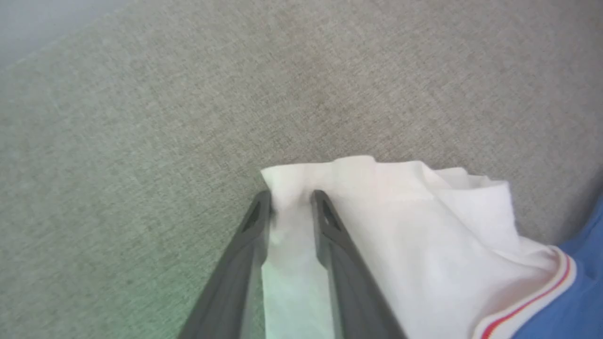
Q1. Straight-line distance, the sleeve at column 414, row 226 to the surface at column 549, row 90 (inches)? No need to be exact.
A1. 5 in

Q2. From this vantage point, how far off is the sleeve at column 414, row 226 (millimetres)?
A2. 102 mm

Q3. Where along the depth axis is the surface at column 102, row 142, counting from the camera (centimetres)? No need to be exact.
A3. 10 cm

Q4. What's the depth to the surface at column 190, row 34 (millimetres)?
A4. 114 mm

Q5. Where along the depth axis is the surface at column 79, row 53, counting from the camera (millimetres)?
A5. 106 mm

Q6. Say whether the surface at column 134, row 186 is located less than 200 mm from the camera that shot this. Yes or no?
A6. yes

